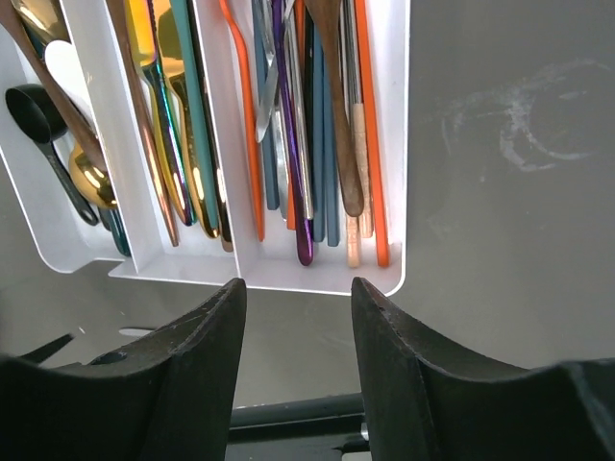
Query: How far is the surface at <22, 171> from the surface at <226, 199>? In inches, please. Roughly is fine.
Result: Just about 6in.
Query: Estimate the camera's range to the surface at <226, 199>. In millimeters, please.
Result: The camera is 223mm from the surface at <226, 199>.
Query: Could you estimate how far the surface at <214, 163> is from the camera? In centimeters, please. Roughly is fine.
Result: Looks like 24cm.
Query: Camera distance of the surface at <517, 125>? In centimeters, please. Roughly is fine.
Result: It's about 20cm away.
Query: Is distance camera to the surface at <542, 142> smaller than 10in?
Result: Yes.
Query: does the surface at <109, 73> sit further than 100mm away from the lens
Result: Yes.
